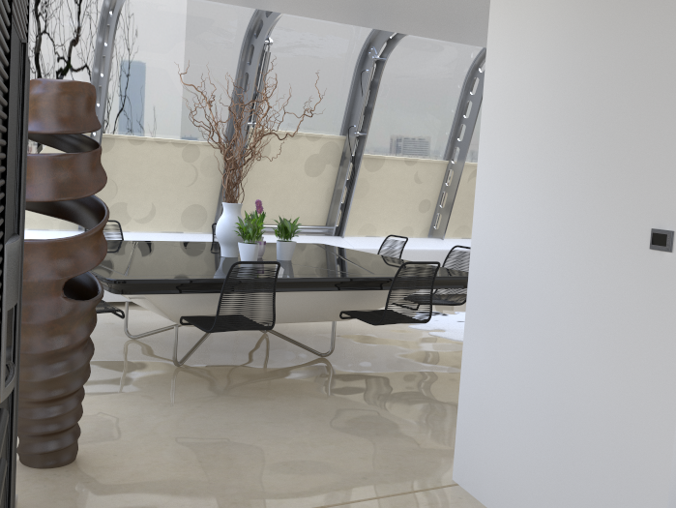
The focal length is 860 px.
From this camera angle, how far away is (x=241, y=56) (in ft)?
29.5

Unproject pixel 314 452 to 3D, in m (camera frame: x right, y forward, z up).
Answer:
(-0.12, 4.56, -1.05)

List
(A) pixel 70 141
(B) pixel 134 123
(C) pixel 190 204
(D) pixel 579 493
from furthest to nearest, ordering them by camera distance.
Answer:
(C) pixel 190 204
(B) pixel 134 123
(A) pixel 70 141
(D) pixel 579 493

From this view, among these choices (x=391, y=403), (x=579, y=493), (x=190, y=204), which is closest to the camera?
(x=579, y=493)

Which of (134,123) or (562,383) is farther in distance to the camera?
(134,123)

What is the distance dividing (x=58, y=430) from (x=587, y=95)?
2.78 meters

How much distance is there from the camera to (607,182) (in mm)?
3198

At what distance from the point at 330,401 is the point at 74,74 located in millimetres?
4511

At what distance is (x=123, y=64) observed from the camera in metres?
8.42

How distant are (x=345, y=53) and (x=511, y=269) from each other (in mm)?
6273

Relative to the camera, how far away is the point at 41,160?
3.81 metres

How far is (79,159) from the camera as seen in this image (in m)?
3.87

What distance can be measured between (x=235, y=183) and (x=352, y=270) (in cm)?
120

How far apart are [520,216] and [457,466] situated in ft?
4.33

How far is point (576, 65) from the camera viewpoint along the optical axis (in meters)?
3.41

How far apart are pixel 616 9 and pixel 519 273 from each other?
1.16 m

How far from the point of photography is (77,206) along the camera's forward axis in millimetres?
4237

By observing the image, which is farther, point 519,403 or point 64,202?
point 64,202

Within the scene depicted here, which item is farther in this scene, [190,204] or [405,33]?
[190,204]

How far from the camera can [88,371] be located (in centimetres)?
413

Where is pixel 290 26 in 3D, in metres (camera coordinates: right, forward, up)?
(-0.50, 9.05, 2.41)

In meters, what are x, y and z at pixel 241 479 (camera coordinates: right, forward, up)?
(-0.46, 4.08, -1.07)

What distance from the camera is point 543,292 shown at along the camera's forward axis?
11.7ft
